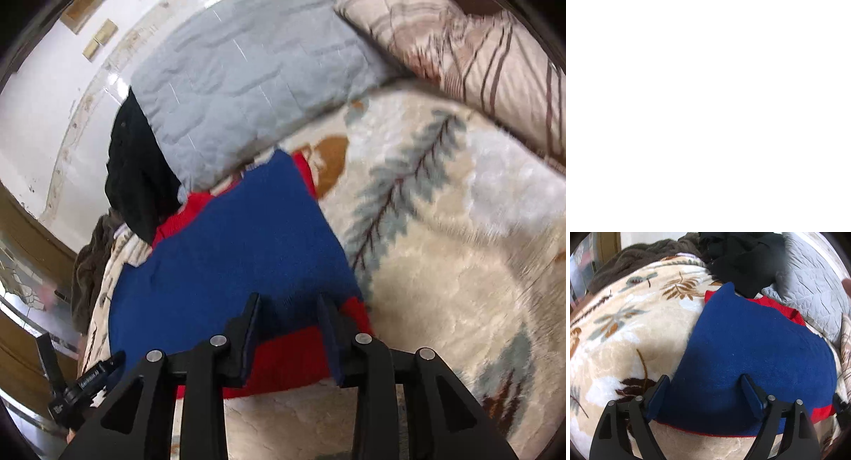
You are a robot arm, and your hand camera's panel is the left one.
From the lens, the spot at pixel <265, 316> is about 132 mm away.
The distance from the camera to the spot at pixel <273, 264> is 151 mm.
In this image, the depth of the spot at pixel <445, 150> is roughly 127 mm.
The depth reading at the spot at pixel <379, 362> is 61 mm.
